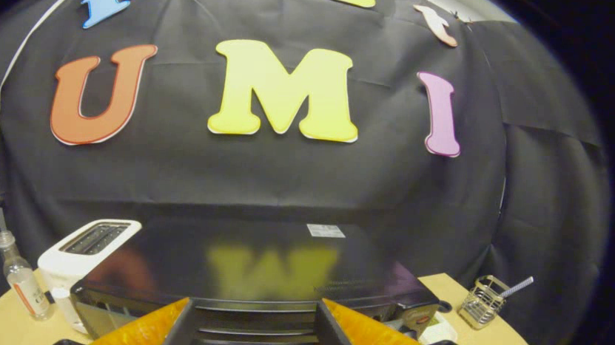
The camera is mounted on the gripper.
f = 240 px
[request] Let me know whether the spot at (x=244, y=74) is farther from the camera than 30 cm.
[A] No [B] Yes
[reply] [B] Yes
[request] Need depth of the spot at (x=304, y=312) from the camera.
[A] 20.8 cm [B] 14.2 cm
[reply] [B] 14.2 cm
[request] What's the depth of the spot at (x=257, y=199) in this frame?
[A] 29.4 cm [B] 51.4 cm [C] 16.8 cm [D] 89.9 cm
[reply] [B] 51.4 cm
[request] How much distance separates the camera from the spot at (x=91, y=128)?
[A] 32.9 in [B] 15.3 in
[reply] [B] 15.3 in
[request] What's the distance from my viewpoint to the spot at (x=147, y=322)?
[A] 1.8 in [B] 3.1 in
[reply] [B] 3.1 in
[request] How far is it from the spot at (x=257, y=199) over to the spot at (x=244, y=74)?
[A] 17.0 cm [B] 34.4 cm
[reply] [B] 34.4 cm
